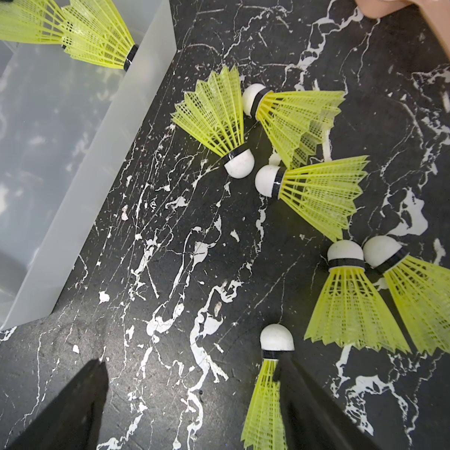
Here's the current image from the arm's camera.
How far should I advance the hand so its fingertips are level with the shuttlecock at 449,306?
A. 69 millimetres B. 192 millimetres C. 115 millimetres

A

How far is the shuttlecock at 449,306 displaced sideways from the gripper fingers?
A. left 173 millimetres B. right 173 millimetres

B

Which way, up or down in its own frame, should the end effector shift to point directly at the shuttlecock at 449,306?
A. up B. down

B

